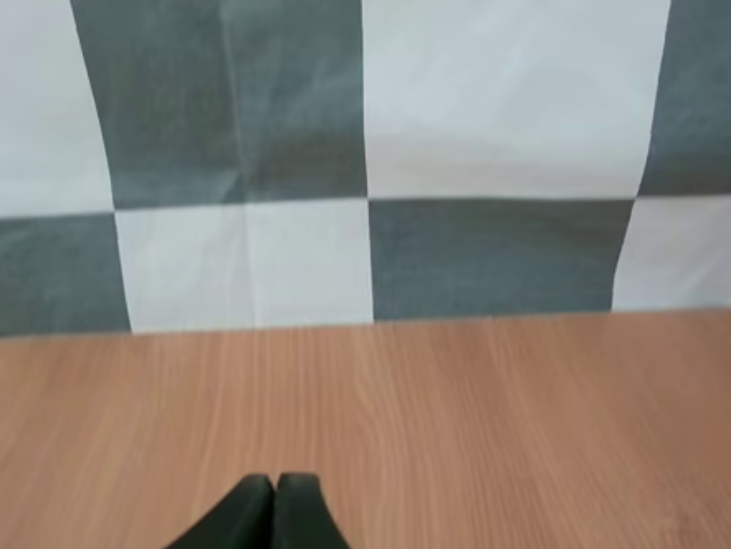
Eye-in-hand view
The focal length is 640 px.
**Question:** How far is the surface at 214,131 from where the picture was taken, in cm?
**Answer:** roughly 37.2 centimetres

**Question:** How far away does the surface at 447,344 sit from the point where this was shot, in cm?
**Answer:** roughly 38.9 centimetres

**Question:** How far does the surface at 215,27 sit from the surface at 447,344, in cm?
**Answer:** roughly 22.0 centimetres

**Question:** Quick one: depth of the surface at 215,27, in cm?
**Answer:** roughly 34.9 centimetres

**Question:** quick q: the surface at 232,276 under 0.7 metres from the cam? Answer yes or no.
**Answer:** yes

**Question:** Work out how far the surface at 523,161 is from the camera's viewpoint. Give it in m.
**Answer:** roughly 0.372 metres

